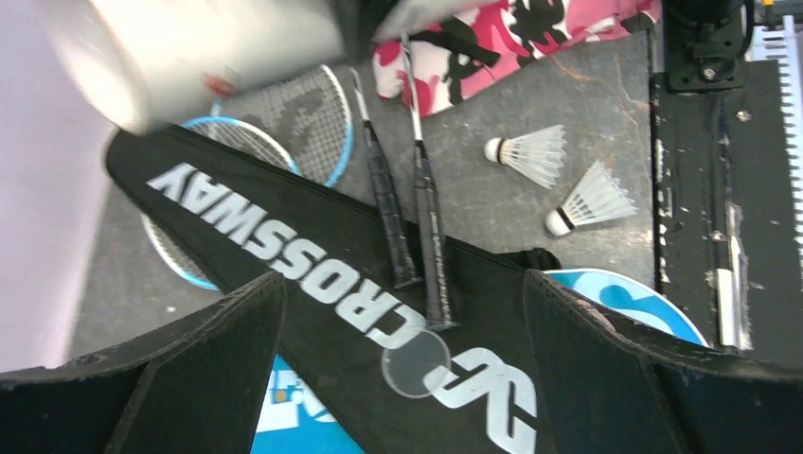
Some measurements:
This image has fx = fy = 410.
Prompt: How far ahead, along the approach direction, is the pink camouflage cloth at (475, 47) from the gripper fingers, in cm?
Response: 37.7 centimetres.

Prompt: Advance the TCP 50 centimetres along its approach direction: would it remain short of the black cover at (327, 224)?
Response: No.

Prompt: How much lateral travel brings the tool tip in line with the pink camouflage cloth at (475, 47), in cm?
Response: Right 8.3 centimetres.

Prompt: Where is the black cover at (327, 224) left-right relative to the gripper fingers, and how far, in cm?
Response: Left 8.6 centimetres.

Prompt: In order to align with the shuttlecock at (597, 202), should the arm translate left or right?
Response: Right.

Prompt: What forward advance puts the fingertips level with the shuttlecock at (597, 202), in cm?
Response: 17.9 centimetres.

